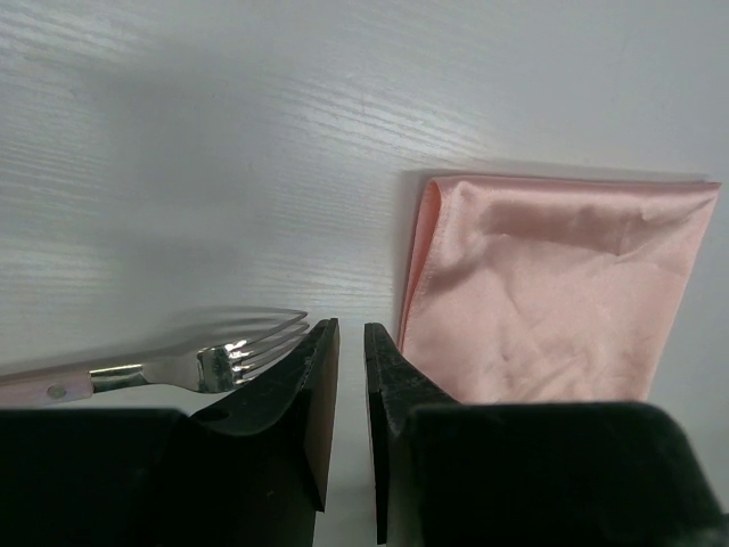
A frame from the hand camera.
the cloth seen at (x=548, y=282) or the fork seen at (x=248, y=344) closer to end-of-arm tool	the fork
